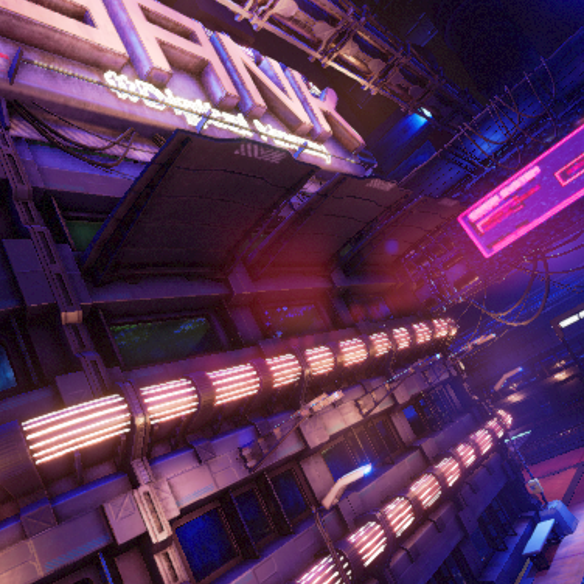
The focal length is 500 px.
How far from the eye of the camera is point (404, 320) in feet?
66.6

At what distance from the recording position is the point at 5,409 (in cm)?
888

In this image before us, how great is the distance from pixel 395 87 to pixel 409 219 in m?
16.8

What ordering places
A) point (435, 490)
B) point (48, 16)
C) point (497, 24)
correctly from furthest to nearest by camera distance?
point (497, 24) > point (435, 490) > point (48, 16)

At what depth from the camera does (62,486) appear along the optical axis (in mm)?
8845

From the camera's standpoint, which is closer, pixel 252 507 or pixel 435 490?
pixel 252 507

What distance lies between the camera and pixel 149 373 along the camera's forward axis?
10.9 meters

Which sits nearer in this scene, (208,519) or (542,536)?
(208,519)

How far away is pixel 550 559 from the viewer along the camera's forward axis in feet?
51.4

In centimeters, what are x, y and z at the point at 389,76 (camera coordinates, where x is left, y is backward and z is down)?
(-576, -2953, -1234)

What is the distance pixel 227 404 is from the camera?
11.2 metres

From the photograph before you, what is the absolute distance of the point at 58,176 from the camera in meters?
12.4

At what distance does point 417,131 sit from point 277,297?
55.6 meters

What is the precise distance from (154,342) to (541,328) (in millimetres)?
41954

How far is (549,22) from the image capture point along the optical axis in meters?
71.0

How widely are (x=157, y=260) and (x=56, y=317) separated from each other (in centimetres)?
283

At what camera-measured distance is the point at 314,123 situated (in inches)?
826

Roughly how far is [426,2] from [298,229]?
238ft

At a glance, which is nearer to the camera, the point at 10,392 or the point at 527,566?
the point at 10,392

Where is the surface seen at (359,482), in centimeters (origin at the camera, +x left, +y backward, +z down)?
(-200, -1394, 557)

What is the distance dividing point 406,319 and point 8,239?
14.7 metres

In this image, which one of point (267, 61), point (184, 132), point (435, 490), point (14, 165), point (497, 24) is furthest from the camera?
point (497, 24)

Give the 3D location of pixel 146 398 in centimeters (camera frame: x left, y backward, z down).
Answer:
(271, -952, 205)
